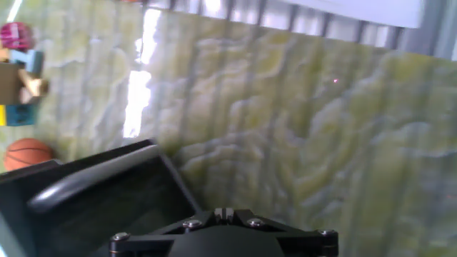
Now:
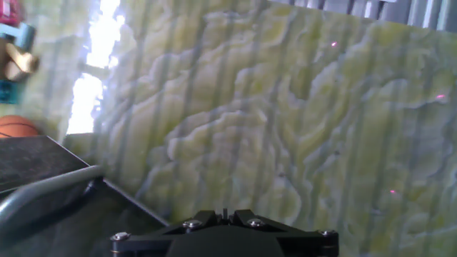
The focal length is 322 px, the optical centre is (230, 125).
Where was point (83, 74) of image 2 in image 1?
[86, 99]
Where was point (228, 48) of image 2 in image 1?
[222, 78]
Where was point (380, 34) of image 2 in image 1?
[397, 67]
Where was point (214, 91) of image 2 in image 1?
[208, 122]
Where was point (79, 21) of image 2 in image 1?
[80, 46]
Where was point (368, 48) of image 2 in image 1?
[381, 84]
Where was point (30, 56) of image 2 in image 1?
[39, 80]
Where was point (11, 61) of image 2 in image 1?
[23, 86]
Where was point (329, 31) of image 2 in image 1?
[333, 62]
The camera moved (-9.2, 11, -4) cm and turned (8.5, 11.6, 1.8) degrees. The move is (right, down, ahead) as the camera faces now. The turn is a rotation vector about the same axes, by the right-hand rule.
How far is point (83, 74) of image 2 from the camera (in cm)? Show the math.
In image 1: (86, 99)
Lens distortion: small
With the camera's turn undone = (86, 99) rotated by (-8.5, -11.6, -1.8) degrees = (-1, 153)
Shift in x = -1 - 83 = -84 px
Pixels from centre = -1 - 230 = -231 px
Depth = (focal length * move right - pixels from centre * move ahead) / shift = (322 * (-9.2) - (-231) * (-4)) / (-84) = (-2962.4 - 924) / (-84) = -3886.4 / (-84) = 46.3 cm
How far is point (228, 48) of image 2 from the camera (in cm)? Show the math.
In image 1: (222, 78)
Lens distortion: small
With the camera's turn undone = (222, 78) rotated by (-8.5, -11.6, -1.8) degrees = (155, 127)
Shift in y = 127 - 48 = 79 px
Pixels from centre = 127 - 125 = 2 px
Depth = (focal length * move down - pixels from centre * move ahead) / shift = (322 * 11 - 2 * (-4)) / 79 = (3542 - (-8)) / 79 = 3550 / 79 = 44.9 cm
